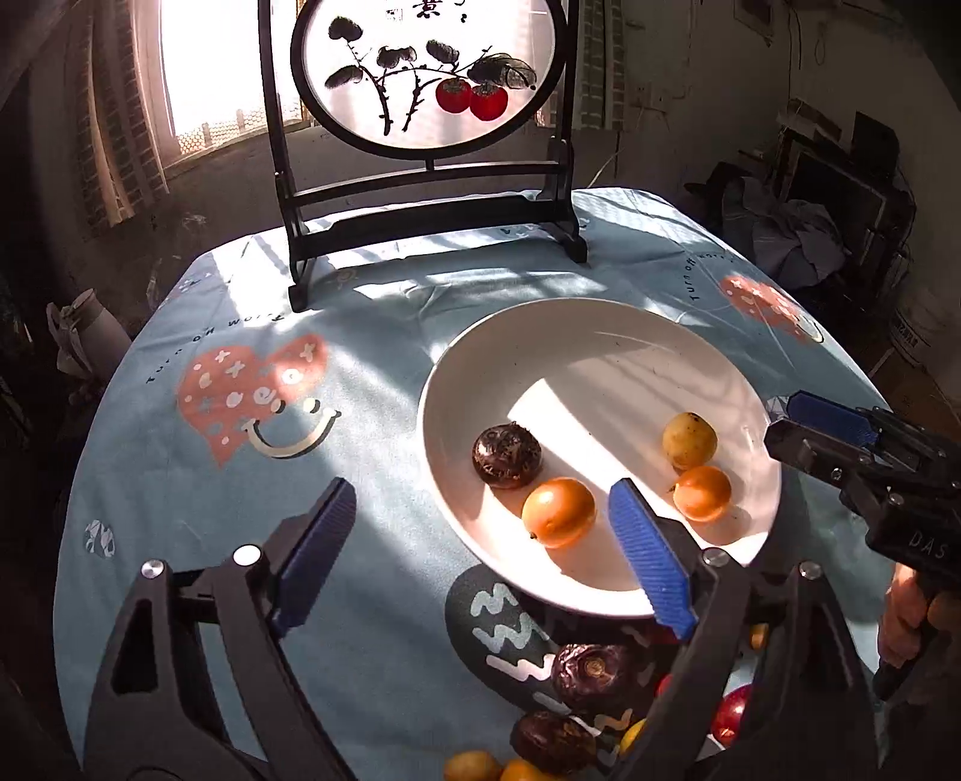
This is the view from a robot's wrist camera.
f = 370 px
What horizontal direction, left or right, takes the standing painted screen to the yellow fruit located at column 689, row 441 in this picture?
right
To be at the white plate located at column 600, row 336, must the dark wrinkled passion fruit located at column 505, row 453 go farther from the camera or closer to it?
farther
Is the yellow fruit located at column 689, row 441 to the left or right of the dark wrinkled passion fruit located at column 505, row 453 in the image?
right
Which way along the image's horizontal axis does the white plate located at column 600, row 336 need to go to meet the standing painted screen? Reply with left or right.
left
Is the dark wrinkled passion fruit located at column 505, row 453 broader than 9.8 centimetres? Yes or no?
no
Take the dark wrinkled passion fruit located at column 505, row 453 as the reference point: in the frame, is the standing painted screen up or down from it?
up
Is the standing painted screen down or up from the yellow fruit located at column 689, row 441 as it appears in the image?
up
